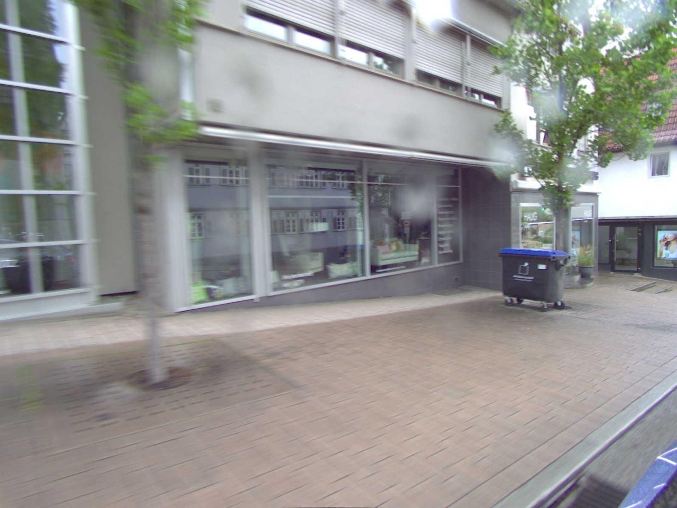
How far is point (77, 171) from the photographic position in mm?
6244

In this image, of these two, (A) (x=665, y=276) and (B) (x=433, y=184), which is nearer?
(B) (x=433, y=184)

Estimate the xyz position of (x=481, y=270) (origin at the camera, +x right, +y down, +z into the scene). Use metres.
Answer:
(4.26, 0.48, 12.51)

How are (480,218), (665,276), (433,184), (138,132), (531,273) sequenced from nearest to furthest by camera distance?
1. (138,132)
2. (531,273)
3. (433,184)
4. (480,218)
5. (665,276)

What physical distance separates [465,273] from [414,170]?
3.42 meters

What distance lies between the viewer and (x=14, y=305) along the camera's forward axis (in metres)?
5.85

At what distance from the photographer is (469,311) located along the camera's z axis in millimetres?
8533

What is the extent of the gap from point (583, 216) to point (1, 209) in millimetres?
18951

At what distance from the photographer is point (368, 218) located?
9.84 m

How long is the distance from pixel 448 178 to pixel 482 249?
231 centimetres

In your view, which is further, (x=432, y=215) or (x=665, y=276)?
(x=665, y=276)

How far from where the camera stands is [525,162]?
10.8 metres

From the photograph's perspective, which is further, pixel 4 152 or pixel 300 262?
pixel 300 262

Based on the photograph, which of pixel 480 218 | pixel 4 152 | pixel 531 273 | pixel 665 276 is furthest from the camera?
pixel 665 276

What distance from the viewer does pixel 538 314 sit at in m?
8.61

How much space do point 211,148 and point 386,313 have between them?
4.29 m

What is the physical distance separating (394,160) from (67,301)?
24.4 feet

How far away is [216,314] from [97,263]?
2.33 metres

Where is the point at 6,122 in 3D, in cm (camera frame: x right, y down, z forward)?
(-601, -230, 751)

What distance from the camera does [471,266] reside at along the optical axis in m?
12.8

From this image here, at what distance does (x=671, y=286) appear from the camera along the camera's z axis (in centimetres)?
1487

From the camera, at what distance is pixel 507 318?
316 inches

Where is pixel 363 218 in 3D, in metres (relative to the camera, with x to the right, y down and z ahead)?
(0.60, -0.81, 9.85)
